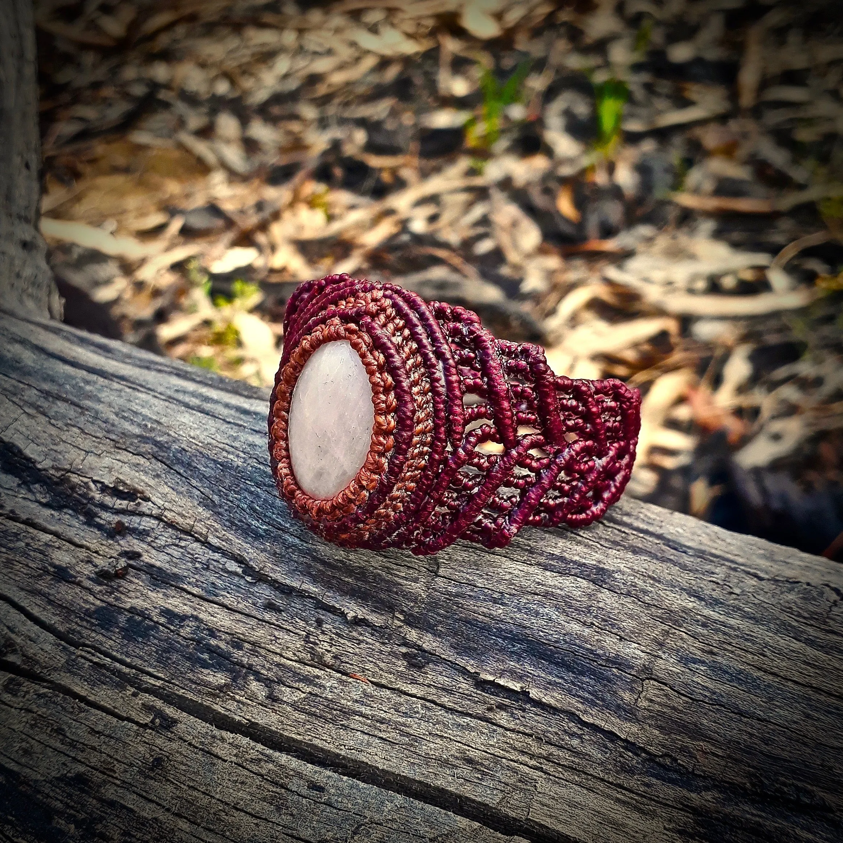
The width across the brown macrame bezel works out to 2.0 centimeters.
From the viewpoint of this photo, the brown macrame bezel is 17.1 centimeters away.
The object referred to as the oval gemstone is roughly 2.7 centimeters long.
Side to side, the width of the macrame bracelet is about 4.1 centimeters.
